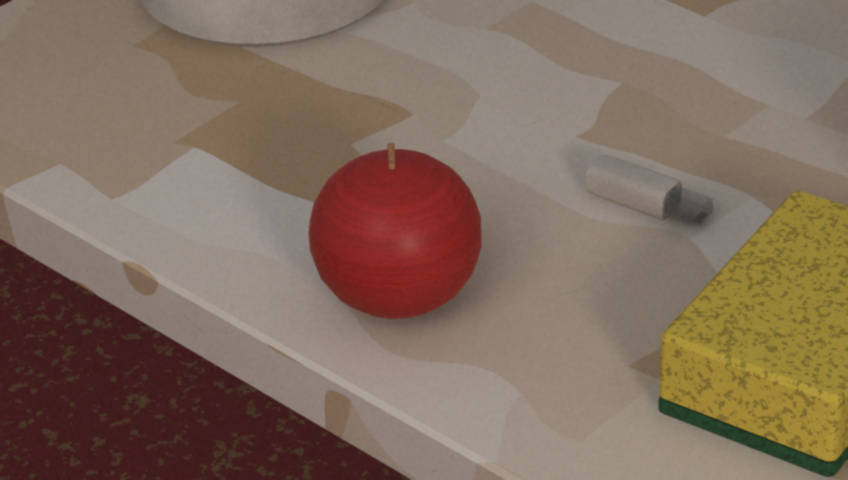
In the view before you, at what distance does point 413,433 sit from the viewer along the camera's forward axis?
785 mm

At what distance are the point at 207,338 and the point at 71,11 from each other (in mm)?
241

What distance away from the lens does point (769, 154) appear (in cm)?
91.2

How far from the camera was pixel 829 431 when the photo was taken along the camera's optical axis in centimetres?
73.9

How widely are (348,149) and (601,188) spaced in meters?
0.112

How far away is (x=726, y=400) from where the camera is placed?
0.759 m

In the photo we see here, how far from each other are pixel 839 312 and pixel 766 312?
0.025m

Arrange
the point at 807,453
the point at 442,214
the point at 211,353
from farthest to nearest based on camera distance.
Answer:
the point at 211,353, the point at 442,214, the point at 807,453

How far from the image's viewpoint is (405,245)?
79.3cm

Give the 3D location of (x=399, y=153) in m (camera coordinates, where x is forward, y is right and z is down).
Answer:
(0.817, -0.009, -0.032)

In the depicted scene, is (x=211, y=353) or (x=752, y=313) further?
(x=211, y=353)

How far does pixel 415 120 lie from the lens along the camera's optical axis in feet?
3.090

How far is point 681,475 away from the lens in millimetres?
755

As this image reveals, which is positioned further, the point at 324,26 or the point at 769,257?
the point at 324,26

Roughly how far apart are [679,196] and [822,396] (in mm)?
155

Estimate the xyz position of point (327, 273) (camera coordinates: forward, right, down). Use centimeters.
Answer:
(81.0, -3.5, 1.2)

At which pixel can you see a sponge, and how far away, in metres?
(770,341), 0.756 metres

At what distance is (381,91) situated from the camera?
3.155ft
